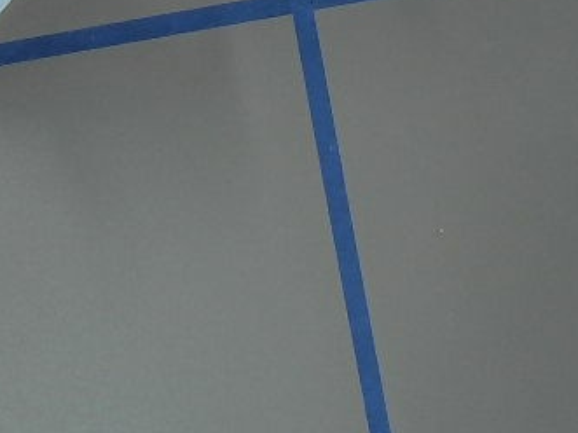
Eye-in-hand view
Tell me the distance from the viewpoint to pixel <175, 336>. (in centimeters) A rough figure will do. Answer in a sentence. Its depth is about 39 cm.
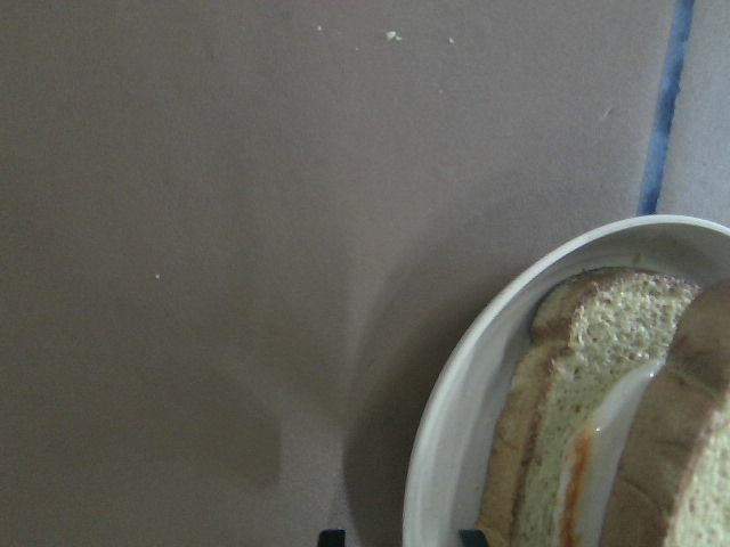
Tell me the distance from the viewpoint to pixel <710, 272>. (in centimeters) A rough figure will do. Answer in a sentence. Its depth is about 20 cm.
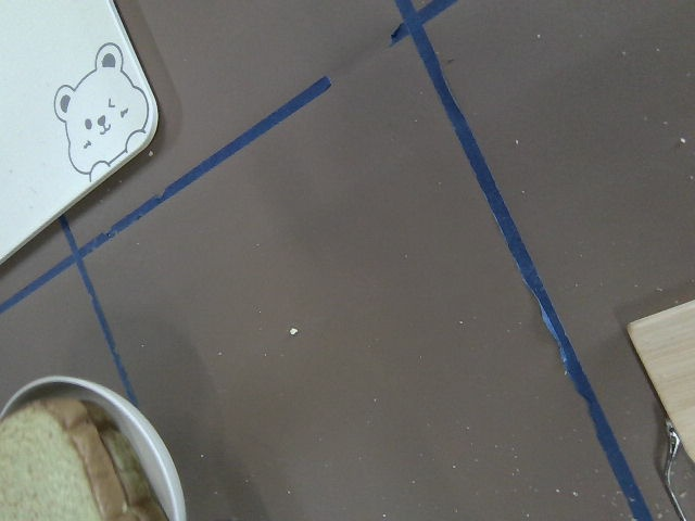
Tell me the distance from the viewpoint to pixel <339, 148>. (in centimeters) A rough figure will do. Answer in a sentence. Its depth is about 38 cm.
